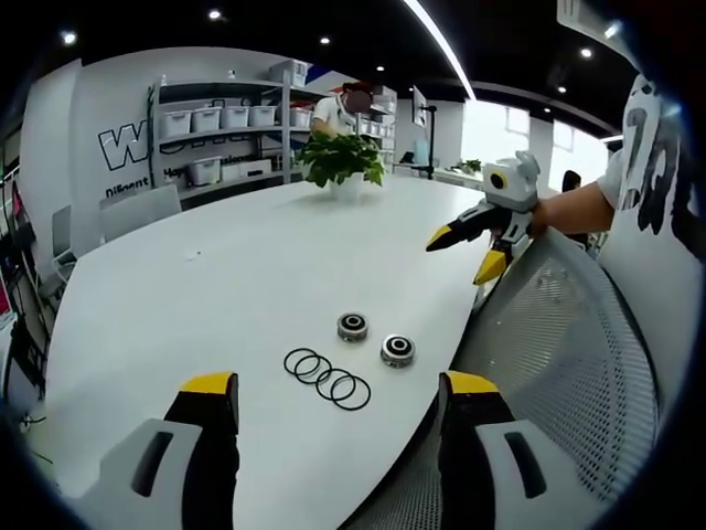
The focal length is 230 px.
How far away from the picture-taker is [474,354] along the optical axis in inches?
11.29

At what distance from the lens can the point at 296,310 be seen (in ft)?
1.144

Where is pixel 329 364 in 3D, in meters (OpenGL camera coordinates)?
(-0.023, -0.115, -0.262)

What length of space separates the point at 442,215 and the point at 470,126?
16.222ft

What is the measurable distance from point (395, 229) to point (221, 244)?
1.649ft

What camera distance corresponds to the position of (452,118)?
411.9 centimetres

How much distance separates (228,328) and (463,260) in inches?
20.14

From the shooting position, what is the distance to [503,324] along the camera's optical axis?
27.3cm

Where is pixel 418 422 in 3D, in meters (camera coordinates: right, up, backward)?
(0.073, -0.159, -0.196)

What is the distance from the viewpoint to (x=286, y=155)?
2470 mm

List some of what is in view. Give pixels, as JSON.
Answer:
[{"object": "rings", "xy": [328, 377]}]

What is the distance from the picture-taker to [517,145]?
11.646 ft

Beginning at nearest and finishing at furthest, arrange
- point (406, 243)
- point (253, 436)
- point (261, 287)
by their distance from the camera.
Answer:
point (253, 436) → point (261, 287) → point (406, 243)

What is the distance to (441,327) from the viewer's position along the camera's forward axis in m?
0.321

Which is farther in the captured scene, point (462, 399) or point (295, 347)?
point (295, 347)

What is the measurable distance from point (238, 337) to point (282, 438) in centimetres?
16.2

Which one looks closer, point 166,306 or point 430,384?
point 430,384

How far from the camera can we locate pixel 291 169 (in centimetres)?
267.2
